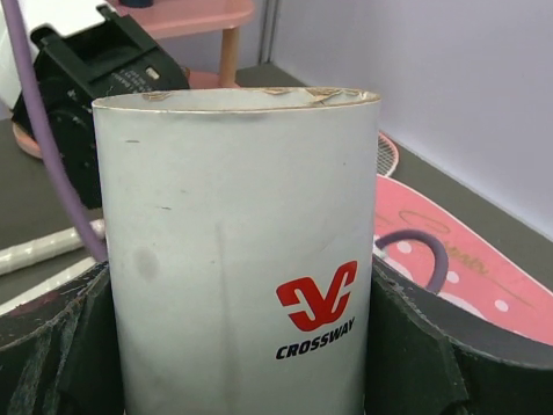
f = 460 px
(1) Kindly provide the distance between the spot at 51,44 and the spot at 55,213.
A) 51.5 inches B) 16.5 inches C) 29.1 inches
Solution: B
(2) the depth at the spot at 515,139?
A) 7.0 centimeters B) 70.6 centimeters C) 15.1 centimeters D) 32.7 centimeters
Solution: B
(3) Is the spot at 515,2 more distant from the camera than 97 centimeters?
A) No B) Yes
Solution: A
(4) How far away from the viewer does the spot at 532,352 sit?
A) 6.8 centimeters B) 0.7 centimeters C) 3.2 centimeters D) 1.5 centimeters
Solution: A
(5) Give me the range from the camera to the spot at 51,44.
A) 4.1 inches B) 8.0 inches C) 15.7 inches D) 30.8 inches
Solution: B
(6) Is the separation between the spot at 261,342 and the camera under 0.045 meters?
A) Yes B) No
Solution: B
